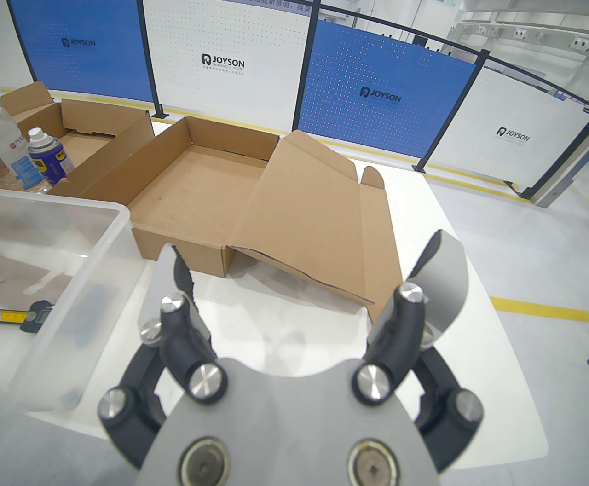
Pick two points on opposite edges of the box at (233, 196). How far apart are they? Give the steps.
Actual size ≈ 48.2 cm
Opposite edges: (118, 165), (394, 241)
Size in the image = √((394 − 118)² + (241 − 165)²) = 286 px
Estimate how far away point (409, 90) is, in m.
1.980
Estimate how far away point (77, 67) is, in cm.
210.5
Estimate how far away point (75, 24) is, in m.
1.799
